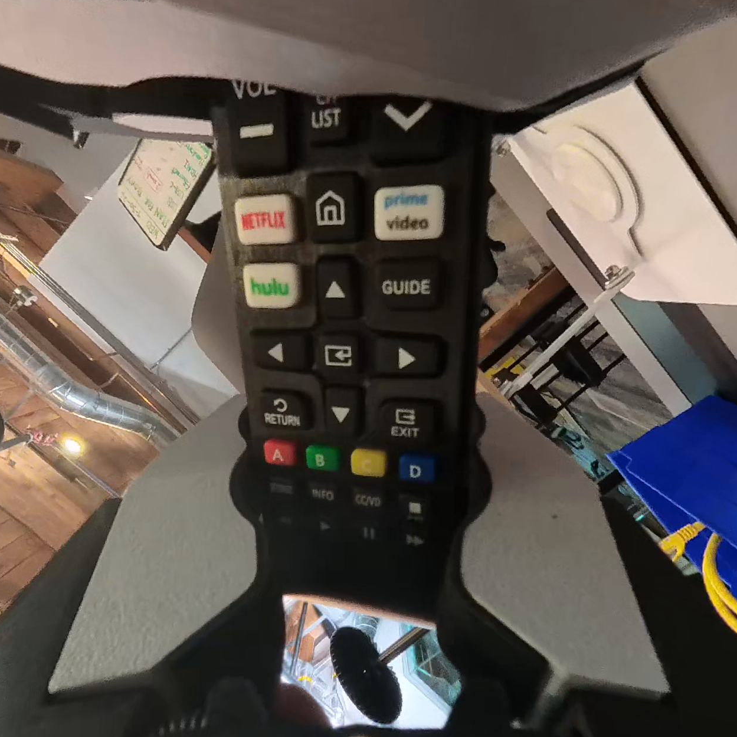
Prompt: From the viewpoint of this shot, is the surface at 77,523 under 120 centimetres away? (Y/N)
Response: N

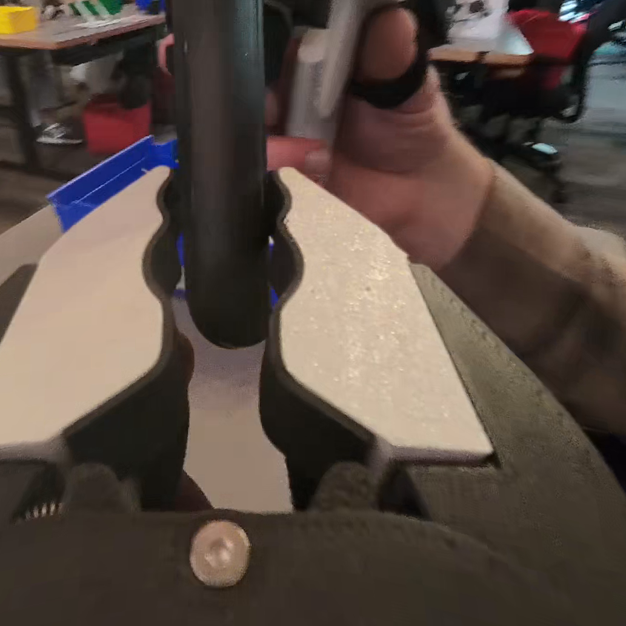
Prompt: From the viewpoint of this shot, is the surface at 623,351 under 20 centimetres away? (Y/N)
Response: N

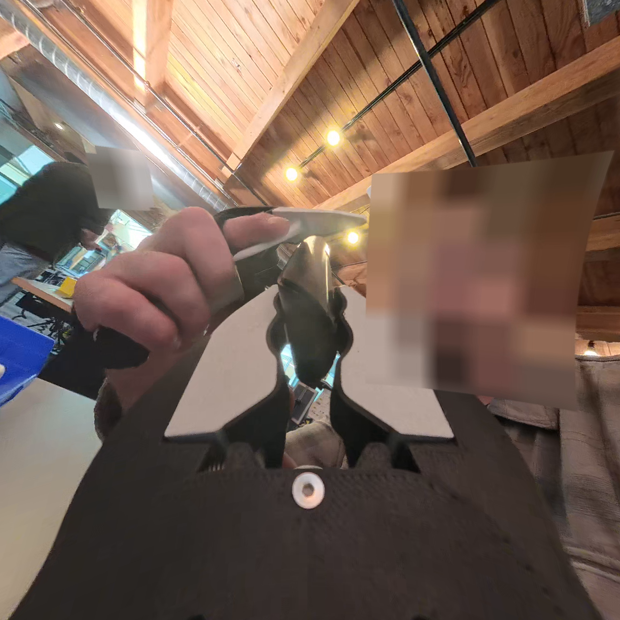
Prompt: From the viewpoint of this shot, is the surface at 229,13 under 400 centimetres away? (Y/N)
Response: Y

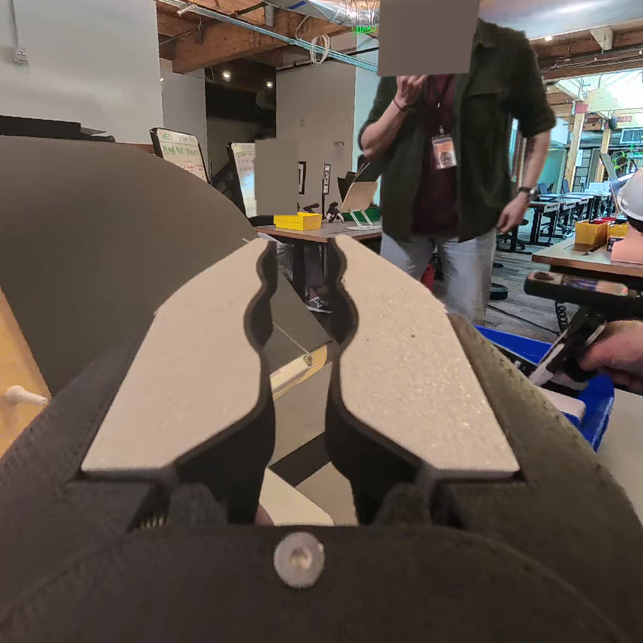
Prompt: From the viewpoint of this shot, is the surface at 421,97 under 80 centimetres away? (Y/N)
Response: N

